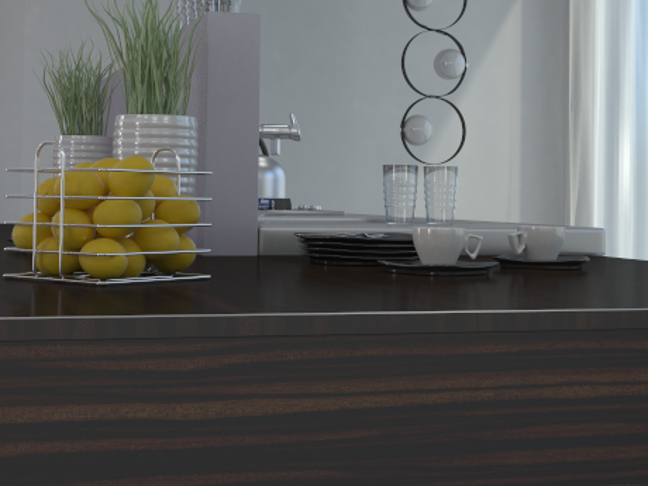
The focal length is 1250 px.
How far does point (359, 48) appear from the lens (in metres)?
6.83

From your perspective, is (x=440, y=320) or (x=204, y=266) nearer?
(x=440, y=320)

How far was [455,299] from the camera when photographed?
1384 millimetres

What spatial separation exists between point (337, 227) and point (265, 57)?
445 centimetres

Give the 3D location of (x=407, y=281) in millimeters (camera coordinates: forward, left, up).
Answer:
(1672, -111, -50)

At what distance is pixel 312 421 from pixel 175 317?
0.17m

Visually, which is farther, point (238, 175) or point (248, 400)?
point (238, 175)

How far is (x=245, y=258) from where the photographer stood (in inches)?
86.3

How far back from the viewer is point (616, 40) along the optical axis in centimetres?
652

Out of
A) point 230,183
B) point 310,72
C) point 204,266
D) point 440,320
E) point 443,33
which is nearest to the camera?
point 440,320

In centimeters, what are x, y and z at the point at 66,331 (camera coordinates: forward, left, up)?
(113, 23, -8)

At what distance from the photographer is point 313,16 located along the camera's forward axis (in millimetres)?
6746

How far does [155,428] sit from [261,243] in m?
1.16

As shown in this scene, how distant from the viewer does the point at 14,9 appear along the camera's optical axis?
544 cm

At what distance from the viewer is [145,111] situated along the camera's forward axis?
6.98 ft

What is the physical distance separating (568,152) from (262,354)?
605 centimetres

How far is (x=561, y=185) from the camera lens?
7234 mm

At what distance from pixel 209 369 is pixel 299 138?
1846 millimetres

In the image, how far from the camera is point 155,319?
115cm

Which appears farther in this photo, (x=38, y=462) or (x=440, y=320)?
(x=440, y=320)

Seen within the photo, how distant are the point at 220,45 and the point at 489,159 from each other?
496 cm

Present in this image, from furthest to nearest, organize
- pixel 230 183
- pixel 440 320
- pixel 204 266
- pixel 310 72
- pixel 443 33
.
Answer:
pixel 310 72, pixel 443 33, pixel 230 183, pixel 204 266, pixel 440 320

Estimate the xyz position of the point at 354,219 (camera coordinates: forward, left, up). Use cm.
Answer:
(342, -8, 7)
